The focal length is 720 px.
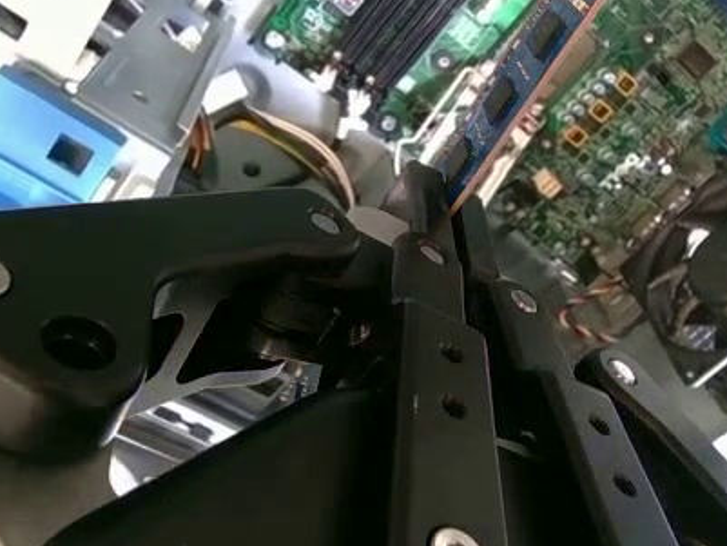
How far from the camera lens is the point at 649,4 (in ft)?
1.121

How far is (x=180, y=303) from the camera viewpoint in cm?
9.4

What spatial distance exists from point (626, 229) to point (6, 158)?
0.328m

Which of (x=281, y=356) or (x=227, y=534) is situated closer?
(x=227, y=534)

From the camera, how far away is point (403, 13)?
33.7 centimetres

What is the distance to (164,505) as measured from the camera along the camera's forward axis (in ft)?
0.217

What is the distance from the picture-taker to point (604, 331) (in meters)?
0.381

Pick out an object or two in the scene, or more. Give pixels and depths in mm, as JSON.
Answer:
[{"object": "ram", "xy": [532, 80], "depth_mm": 135}]

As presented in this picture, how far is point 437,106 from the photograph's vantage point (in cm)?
36.4

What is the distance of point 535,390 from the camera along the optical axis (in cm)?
9.5

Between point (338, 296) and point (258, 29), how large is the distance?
10.79 inches

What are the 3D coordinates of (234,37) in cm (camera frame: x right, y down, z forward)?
(-6.4, -11.7, 35.4)

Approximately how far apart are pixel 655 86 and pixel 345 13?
167 mm

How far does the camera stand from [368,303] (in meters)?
0.110

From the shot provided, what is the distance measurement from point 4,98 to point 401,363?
6.72 inches

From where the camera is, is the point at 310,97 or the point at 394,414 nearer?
the point at 394,414

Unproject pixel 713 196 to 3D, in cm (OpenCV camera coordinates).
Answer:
(17.3, -3.7, 34.3)

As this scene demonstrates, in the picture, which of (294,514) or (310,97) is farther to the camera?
(310,97)
